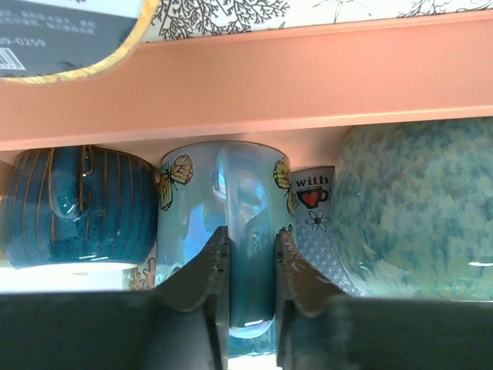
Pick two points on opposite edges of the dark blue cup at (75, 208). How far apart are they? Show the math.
Real size ≈ 7.9 cm
Endpoints: (1, 208), (156, 208)
Apparent size = 156 − 1 = 155 px
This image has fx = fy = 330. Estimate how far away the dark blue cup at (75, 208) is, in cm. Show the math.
Depth = focal length × real size / apparent size = 330 × 7.9 / 155 = 16.8 cm
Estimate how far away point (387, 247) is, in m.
0.133
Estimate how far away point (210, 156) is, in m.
0.165
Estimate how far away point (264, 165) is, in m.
0.159
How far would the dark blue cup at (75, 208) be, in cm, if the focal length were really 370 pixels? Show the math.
Depth = focal length × real size / apparent size = 370 × 7.9 / 155 = 18.9 cm
